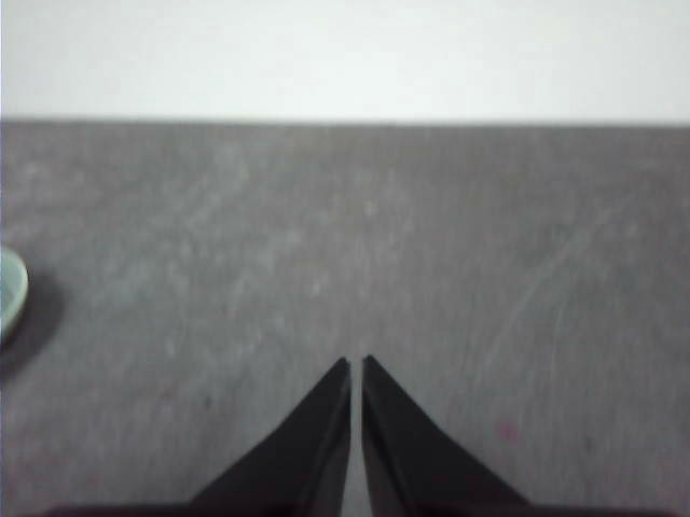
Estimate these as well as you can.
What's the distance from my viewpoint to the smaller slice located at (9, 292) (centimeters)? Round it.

I'd estimate 34 centimeters.

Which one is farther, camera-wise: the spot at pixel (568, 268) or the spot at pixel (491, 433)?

The spot at pixel (568, 268) is the more distant one.

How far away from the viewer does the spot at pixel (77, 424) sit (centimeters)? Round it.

Maybe 26 centimeters.

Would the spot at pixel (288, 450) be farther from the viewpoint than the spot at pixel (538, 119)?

nope

